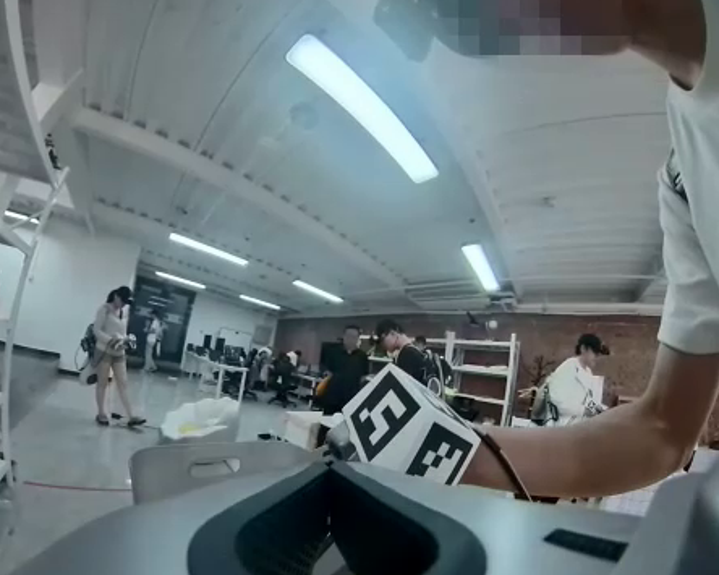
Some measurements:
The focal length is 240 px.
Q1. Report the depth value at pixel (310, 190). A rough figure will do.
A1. Pixel (310, 190) sits about 271 centimeters away.

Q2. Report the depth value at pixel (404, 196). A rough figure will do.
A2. Pixel (404, 196) sits about 263 centimeters away.

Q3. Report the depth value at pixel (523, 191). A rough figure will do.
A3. Pixel (523, 191) sits about 216 centimeters away.

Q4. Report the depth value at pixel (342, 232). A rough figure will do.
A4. Pixel (342, 232) sits about 349 centimeters away.

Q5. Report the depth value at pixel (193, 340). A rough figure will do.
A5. Pixel (193, 340) sits about 470 centimeters away.

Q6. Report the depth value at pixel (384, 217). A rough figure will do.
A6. Pixel (384, 217) sits about 305 centimeters away.

